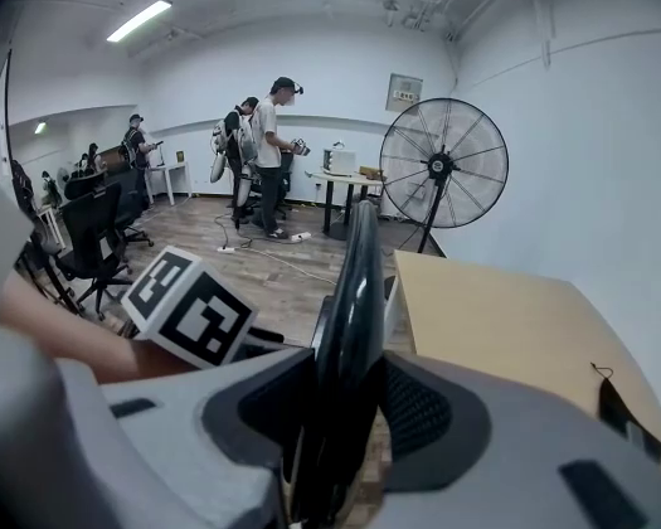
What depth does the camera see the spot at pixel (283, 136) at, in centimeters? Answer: 273.6
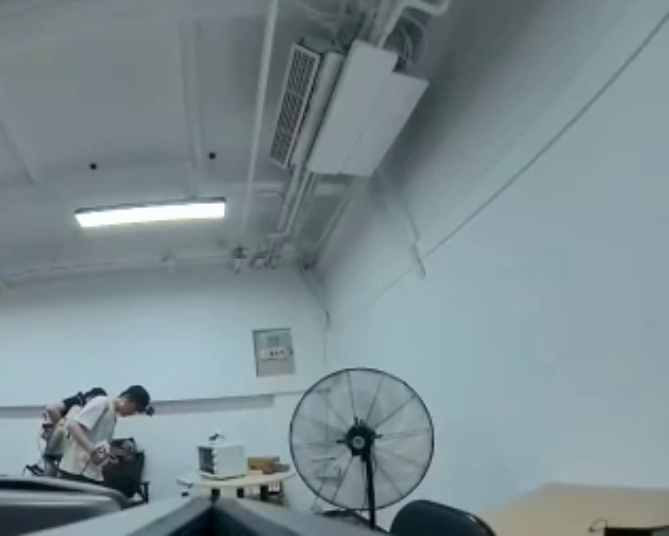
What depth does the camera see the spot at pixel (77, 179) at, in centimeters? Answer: 239.6
